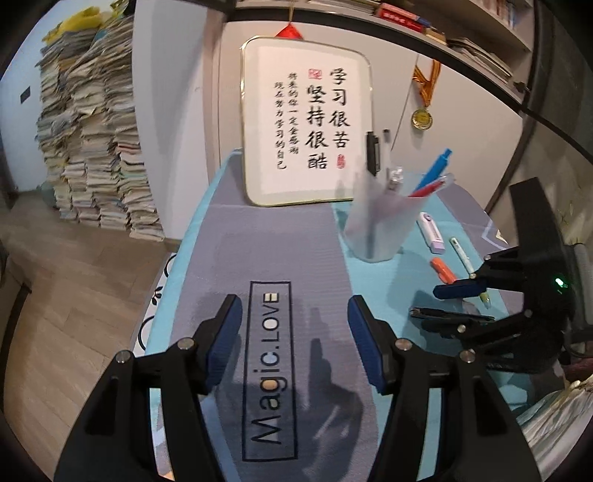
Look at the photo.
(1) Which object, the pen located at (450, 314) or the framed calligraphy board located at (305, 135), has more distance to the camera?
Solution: the framed calligraphy board
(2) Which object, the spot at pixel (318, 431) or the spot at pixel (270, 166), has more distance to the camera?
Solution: the spot at pixel (270, 166)
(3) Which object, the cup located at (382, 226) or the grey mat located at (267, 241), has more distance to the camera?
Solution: the grey mat
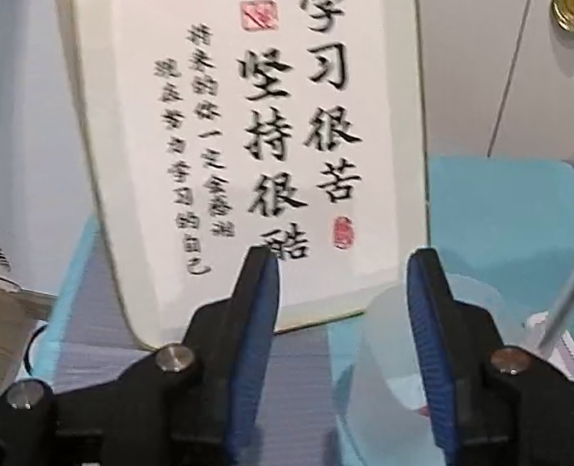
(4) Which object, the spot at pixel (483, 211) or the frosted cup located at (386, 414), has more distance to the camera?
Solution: the spot at pixel (483, 211)
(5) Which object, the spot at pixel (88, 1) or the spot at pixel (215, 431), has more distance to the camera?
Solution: the spot at pixel (88, 1)
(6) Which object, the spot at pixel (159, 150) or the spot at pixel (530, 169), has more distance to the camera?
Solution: the spot at pixel (530, 169)
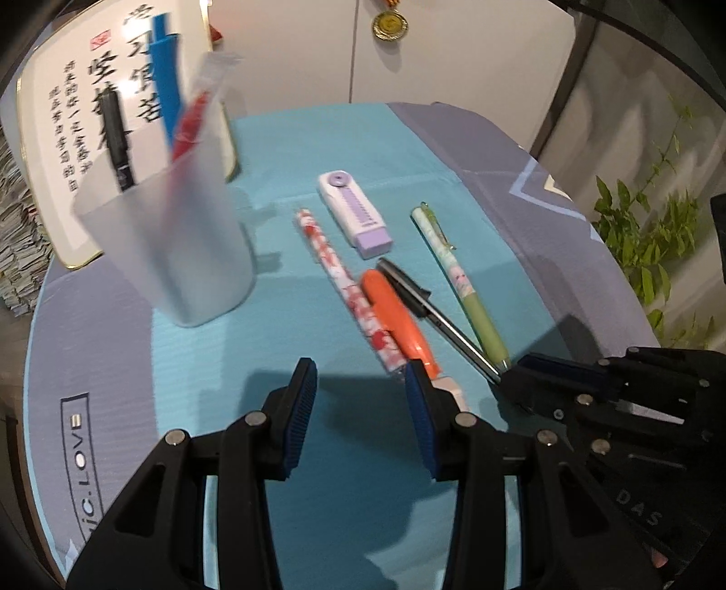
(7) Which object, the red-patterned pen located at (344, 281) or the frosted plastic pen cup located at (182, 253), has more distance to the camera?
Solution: the red-patterned pen
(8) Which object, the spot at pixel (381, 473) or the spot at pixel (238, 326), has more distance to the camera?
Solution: the spot at pixel (238, 326)
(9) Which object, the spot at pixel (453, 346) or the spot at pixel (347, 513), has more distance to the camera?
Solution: the spot at pixel (453, 346)
